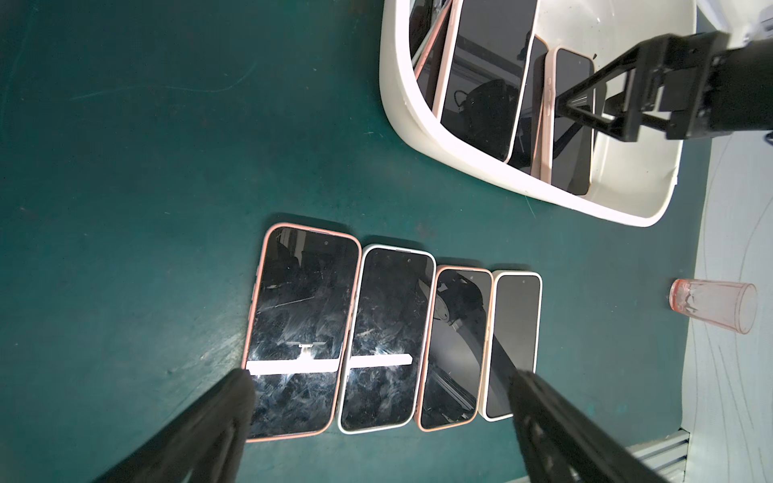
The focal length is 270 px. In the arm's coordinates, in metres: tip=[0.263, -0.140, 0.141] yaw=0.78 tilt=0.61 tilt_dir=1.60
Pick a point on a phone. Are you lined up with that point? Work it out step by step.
Phone: at (302, 307)
Where the gripper would land, going straight down: (313, 298)
Error right in the image ≈ -0.008 m
Error up in the image ≈ -0.006 m
Image right, in the arm's axes = (cos(yaw), sin(yaw)) = (cos(0.78), sin(0.78)) = (0.711, 0.703)
Image up, in the arm's axes = (-sin(yaw), cos(yaw)) = (-0.703, 0.711)
Move = error right × image right + error up × image up = -0.008 × (0.711, 0.703) + (-0.006) × (-0.703, 0.711) = (-0.001, -0.010) m
Target = tip + move = (0.263, -0.140) + (-0.001, -0.010) = (0.262, -0.150) m
Distance to move = √((-0.001)² + (-0.010)²) = 0.010 m
Lined up (within 0.02 m)? 0.010 < 0.02, so yes
